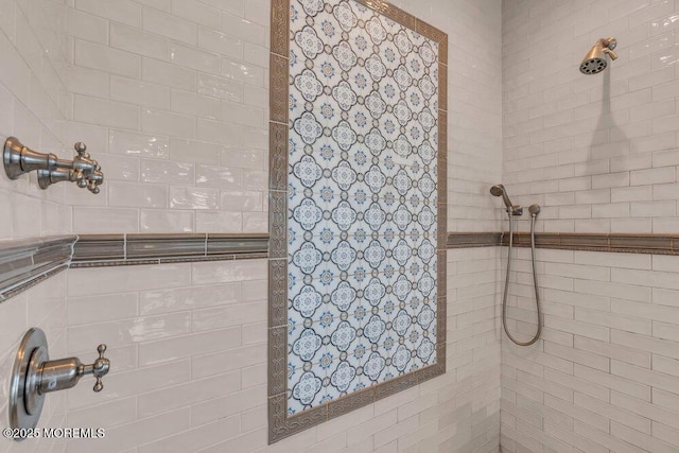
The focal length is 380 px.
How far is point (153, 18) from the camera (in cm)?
90.6
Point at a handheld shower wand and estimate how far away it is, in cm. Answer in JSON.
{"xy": [509, 258], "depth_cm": 165.1}
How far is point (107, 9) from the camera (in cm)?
85.7
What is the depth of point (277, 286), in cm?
108.0
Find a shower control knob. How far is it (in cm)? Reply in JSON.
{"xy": [100, 367], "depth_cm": 63.1}
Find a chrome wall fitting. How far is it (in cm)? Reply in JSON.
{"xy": [45, 378], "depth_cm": 57.5}
